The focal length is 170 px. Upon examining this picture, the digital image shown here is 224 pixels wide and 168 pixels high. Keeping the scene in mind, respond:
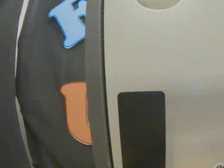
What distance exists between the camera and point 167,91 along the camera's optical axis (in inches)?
5.08

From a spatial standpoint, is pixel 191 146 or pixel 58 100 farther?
pixel 58 100

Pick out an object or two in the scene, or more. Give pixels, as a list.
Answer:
- dark vertical handle strip (142,158)

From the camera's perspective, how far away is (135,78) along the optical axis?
5.41 inches

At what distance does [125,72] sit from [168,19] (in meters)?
0.07

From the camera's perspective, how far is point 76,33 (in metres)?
0.80

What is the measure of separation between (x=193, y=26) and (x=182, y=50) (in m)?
0.03

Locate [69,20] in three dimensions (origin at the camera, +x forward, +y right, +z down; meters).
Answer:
(0.806, -0.223, -0.374)

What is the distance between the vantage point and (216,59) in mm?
120

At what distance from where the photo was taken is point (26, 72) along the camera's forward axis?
0.91 meters

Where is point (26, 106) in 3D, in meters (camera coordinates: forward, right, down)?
(0.907, -0.497, 0.128)

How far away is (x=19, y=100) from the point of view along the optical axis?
925 mm

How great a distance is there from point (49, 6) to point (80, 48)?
1.437 ft

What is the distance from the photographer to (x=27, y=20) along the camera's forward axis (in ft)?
3.10

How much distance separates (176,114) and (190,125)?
1.6cm

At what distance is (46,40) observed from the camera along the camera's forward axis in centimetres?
88.2

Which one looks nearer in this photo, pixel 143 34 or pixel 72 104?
pixel 143 34
